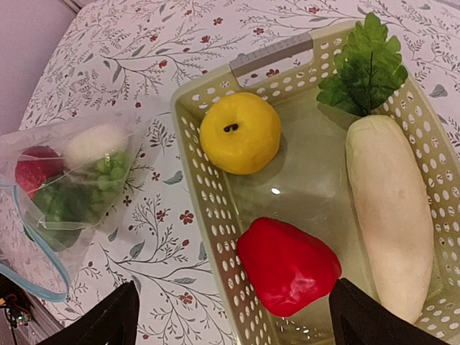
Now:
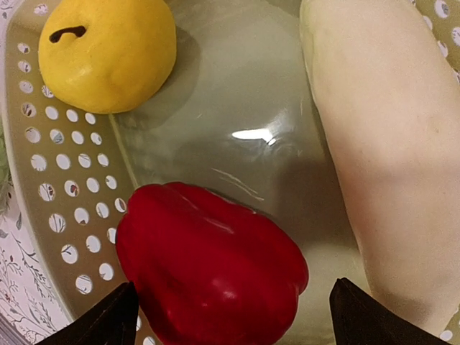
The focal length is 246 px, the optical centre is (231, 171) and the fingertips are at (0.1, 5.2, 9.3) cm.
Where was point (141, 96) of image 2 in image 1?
[261, 169]
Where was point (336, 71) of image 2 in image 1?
[362, 170]
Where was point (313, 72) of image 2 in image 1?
[350, 168]
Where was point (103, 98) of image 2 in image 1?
[245, 168]
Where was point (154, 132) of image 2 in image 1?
[255, 189]
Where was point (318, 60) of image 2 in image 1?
[354, 163]
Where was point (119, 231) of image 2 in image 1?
[240, 242]
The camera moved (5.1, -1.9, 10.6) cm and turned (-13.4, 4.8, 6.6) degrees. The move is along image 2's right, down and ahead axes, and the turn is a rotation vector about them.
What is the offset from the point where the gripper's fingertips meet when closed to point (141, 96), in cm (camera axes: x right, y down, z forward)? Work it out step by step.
Same point in image 1: (261, 169)
Lens distortion: too large to triangulate
Estimated depth ≈ 11.4 cm
Right of the camera ≈ -4.5 cm
Down from the camera ≈ -3.7 cm
From the fingertips = (right, down, depth) - fingertips = (-4.5, -3.7, 11.4) - (0.1, 5.2, 9.3) = (-4.6, -8.9, 2.1) cm
If I closed now, would that point be between the fingertips? no
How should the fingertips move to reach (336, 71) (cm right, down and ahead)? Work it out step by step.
Same point in image 1: (362, 170)
Lens distortion: too large to triangulate
Estimated depth ≈ 8.5 cm
Right of the camera ≈ 4.1 cm
Down from the camera ≈ -3.9 cm
From the fingertips = (right, down, depth) - fingertips = (4.1, -3.9, 8.5) - (0.1, 5.2, 9.3) = (4.0, -9.1, -0.8) cm
If I closed now, would that point be between the fingertips? no
